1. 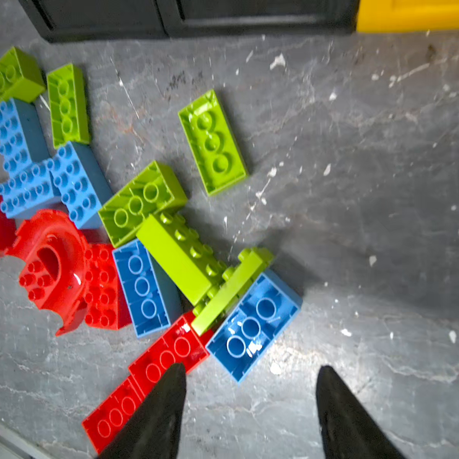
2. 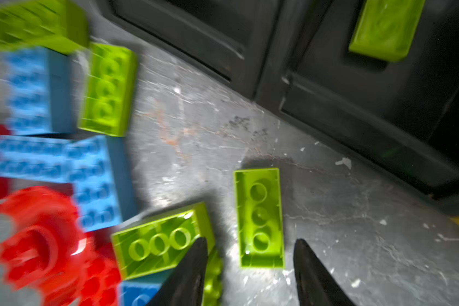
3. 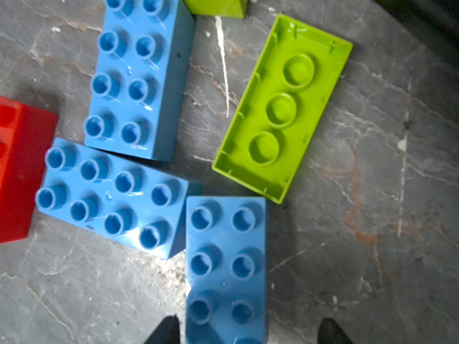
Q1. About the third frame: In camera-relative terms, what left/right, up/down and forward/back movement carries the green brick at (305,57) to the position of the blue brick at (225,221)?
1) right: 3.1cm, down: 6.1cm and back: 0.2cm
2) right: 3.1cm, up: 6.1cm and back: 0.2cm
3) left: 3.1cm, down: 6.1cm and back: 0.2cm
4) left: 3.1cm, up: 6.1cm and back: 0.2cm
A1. 3

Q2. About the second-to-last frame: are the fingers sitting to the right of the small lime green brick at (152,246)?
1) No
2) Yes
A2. 2

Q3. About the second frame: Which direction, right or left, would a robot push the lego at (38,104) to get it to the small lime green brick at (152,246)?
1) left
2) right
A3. 2

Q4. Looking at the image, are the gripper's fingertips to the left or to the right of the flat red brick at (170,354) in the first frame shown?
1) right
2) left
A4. 1

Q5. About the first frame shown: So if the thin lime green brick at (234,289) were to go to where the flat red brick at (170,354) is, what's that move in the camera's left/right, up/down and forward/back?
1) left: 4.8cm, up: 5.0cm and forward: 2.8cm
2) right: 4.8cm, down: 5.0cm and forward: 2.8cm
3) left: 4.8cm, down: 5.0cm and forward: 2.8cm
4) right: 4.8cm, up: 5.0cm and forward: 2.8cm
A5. 3

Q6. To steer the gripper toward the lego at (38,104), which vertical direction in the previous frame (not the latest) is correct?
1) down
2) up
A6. 2

